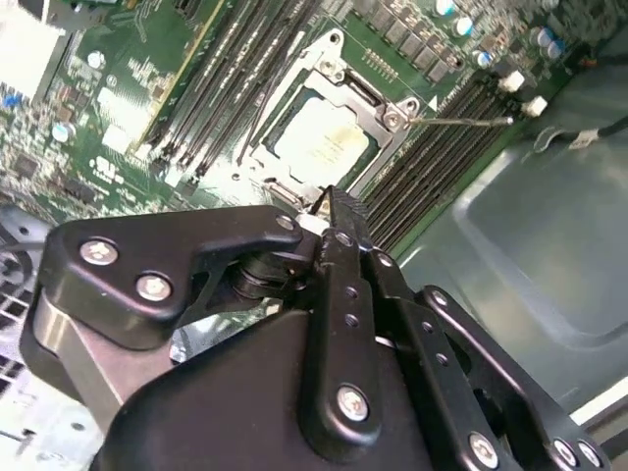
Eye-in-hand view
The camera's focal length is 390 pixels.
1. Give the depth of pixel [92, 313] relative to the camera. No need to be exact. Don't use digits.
seven centimetres
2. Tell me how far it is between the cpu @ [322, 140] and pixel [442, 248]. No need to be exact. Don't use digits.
ten centimetres
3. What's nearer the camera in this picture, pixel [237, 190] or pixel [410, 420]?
pixel [410, 420]
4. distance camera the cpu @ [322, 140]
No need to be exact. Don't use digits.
twenty-two centimetres
